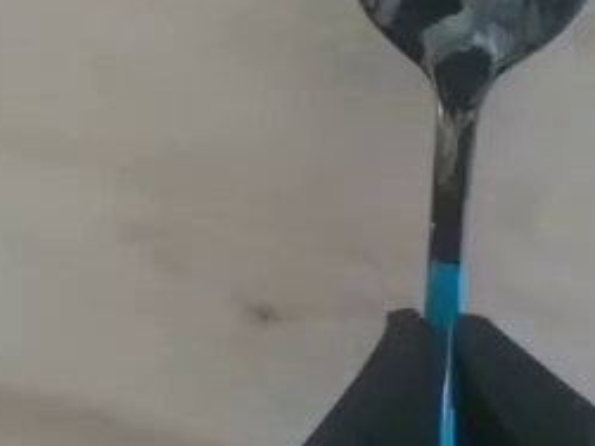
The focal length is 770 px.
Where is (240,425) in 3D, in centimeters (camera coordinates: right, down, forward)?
(-1.1, 4.0, 15.6)

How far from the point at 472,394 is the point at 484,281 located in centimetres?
6.4

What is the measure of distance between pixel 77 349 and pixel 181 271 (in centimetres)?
2.6

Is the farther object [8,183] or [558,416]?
[8,183]

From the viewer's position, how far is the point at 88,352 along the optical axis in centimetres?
15.3

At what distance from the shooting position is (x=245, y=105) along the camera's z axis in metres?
0.139

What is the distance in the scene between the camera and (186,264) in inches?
5.80

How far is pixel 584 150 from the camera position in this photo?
0.138 metres

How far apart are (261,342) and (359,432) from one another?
0.278 feet

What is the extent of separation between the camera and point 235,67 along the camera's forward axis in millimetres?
137

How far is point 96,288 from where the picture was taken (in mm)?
149

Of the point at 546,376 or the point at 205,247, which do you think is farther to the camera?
the point at 205,247

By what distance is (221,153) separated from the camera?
0.141 m

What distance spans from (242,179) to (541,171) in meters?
0.055

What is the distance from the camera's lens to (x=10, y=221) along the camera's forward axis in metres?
0.146

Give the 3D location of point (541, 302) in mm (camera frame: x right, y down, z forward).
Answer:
(48, 15, 146)

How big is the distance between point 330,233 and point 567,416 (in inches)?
3.06

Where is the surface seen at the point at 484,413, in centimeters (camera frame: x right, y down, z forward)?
(2.0, 2.0, 8.1)

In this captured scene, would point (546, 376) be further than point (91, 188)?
No

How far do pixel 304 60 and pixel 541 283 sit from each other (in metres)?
0.061

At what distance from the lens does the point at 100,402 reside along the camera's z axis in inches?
6.12
